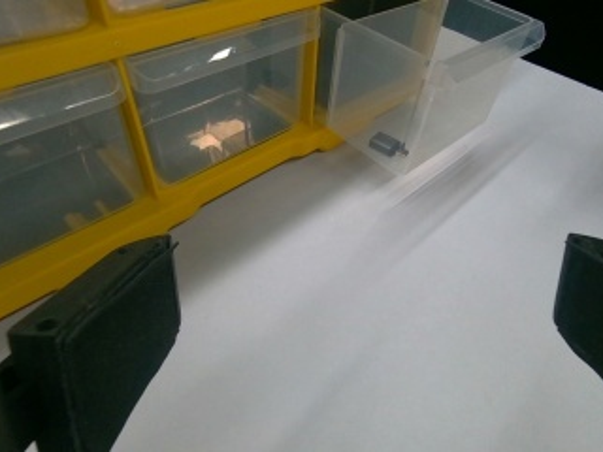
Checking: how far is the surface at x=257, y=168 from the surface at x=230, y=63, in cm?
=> 8.0
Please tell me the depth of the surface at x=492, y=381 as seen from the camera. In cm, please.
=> 19.7
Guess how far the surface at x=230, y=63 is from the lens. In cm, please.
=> 20.9
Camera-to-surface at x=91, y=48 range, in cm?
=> 16.7
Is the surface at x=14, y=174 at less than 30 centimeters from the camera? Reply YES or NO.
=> YES.
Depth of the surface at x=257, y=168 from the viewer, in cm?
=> 27.6
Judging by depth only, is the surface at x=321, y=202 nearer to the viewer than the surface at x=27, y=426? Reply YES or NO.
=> NO.
